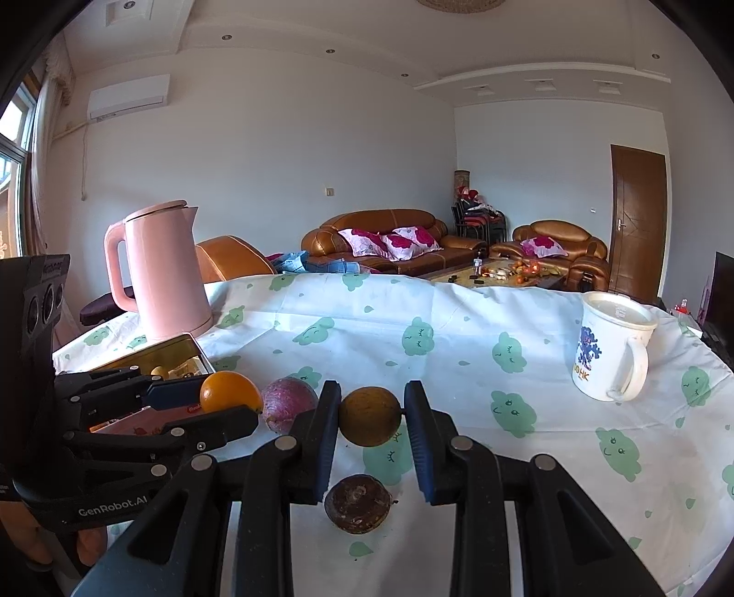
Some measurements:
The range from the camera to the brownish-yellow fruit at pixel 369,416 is 11 centimetres.
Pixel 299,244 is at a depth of 277 centimetres.
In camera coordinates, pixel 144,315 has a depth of 37 centimetres.
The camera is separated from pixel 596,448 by 16 centimetres.
